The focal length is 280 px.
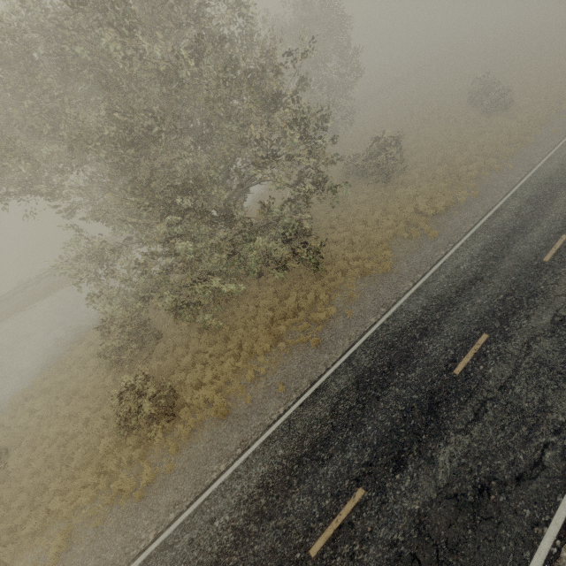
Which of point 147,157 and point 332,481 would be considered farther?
point 147,157

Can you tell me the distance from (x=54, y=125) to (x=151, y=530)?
1467cm

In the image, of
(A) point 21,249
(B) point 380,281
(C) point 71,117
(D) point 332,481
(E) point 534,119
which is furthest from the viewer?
(A) point 21,249

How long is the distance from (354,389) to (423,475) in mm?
3377

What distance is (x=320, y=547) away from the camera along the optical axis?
795 cm

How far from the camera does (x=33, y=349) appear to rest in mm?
21781

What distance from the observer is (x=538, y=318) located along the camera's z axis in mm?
10906

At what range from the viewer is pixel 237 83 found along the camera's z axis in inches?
392

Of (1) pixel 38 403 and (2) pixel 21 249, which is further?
(2) pixel 21 249

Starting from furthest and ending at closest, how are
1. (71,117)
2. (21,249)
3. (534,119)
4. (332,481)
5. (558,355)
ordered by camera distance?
(21,249) > (534,119) > (71,117) > (558,355) > (332,481)

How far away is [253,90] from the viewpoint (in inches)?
389

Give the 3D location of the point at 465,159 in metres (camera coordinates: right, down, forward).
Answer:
(14.27, -9.64, 22.11)

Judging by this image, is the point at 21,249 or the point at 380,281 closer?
the point at 380,281

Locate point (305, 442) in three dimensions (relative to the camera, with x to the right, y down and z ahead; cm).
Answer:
(81, 575, 1020)

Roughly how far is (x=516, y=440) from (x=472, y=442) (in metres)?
1.16

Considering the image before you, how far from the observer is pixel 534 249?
1341cm

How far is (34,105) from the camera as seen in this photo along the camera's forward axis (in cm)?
927

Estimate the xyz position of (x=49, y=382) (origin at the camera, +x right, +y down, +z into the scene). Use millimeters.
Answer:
(-14076, 6010, 17094)

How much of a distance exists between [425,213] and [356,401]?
1374cm

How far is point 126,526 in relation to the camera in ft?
33.3
